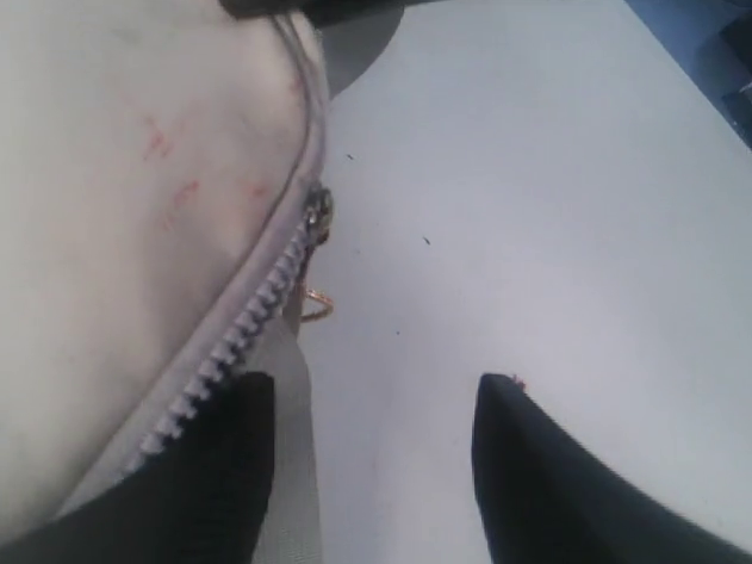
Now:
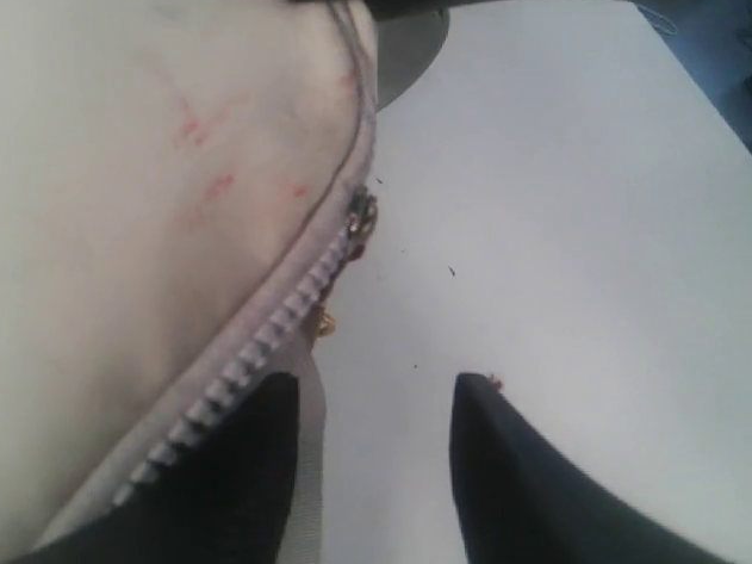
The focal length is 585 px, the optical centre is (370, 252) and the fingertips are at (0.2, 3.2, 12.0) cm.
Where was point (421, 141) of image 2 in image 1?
[386, 116]
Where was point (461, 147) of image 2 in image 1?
[427, 120]
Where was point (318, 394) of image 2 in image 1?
[303, 378]
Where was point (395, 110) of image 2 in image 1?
[358, 88]
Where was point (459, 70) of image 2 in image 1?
[421, 46]
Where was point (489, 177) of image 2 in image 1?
[457, 147]
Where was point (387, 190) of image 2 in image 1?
[357, 166]
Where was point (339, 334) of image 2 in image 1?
[333, 315]
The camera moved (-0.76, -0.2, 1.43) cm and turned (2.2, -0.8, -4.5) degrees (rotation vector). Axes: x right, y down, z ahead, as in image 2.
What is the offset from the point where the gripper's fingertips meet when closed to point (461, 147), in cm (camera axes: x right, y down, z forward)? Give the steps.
In image 1: (427, 120)
Lens distortion: small
Corrected for the turn = (427, 120) rotated by (-2.2, 0.8, 4.5) degrees = (444, 148)
Shift in x = 444 − 461 = -17 px
Pixels from centre = 444 − 370 = 74 px
Depth = (focal length × move right − pixels from centre × move ahead) / shift = (585 × (-0.76) − 74 × 1.43) / (-17) = (-444.6 − 105.82) / (-17) = -550.42 / (-17) = 32.4 cm
Right of the camera = (x − centre x) × depth / focal length = (461 − 370) × 32.4 / 585 = 5.0 cm
Down from the camera = (y − centre y) × depth / focal length = (147 − 252) × 32.4 / 585 = -5.8 cm
From the fingertips = (right, down, depth) − fingertips = (5.0, -5.8, 32.4) − (0.2, 3.2, 12.0) = (4.8, -9.0, 20.4) cm
Between the fingers? no
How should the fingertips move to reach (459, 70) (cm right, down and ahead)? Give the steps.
In image 1: (421, 46)
Lens distortion: small, but the point shifts too little to triangulate reliably
Estimated depth ≈ 34.0 cm
Right of the camera = (x − centre x) × depth / focal length = (459 − 370) × 34.0 / 585 = 5.2 cm
Down from the camera = (y − centre y) × depth / focal length = (70 − 252) × 34.0 / 585 = -10.6 cm
From the fingertips = (right, down, depth) − fingertips = (5.2, -10.6, 34.0) − (0.2, 3.2, 12.0) = (5.0, -13.8, 22.0) cm
Between the fingers? no
